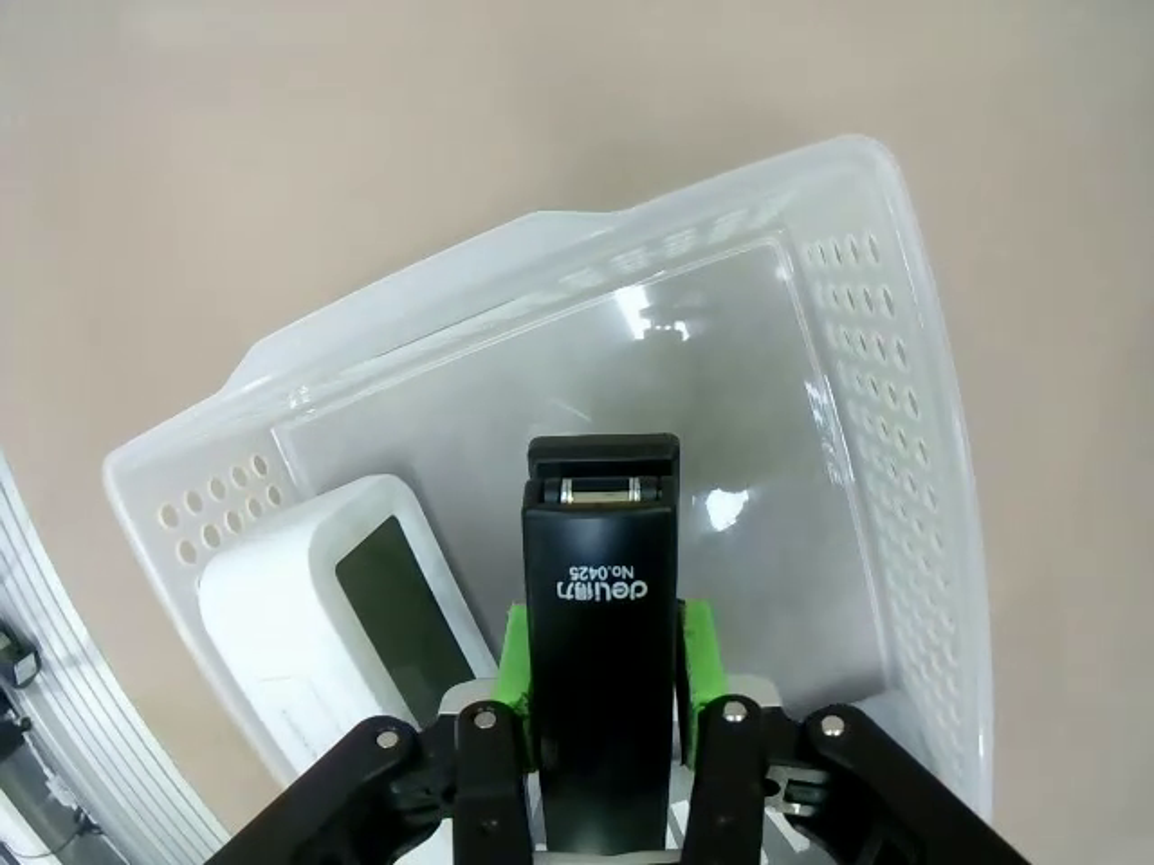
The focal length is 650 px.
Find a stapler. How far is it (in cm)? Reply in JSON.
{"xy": [603, 615], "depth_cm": 11.9}
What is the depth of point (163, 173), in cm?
20.5
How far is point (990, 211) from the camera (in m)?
0.176
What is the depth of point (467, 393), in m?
0.211
